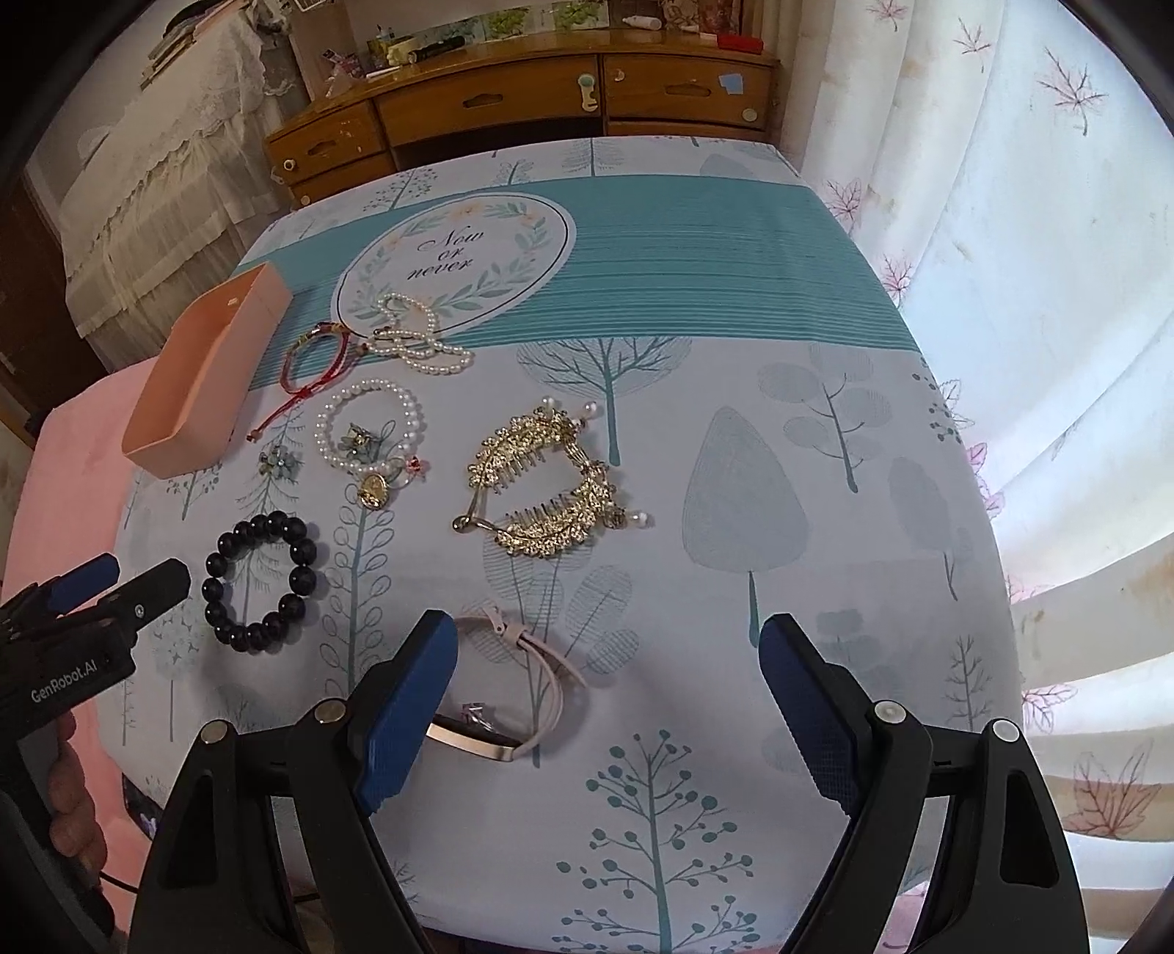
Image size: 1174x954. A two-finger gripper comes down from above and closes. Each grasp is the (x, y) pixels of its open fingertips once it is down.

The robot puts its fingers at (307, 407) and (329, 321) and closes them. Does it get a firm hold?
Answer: Yes

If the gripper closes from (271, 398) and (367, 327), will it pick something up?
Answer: Yes

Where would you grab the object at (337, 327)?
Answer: [[274, 401], [362, 322]]

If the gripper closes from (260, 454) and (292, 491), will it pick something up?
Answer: Yes

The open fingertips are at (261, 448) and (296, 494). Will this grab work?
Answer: Yes

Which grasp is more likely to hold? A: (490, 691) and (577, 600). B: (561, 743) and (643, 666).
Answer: A

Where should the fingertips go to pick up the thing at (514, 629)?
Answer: [[509, 676], [563, 620]]

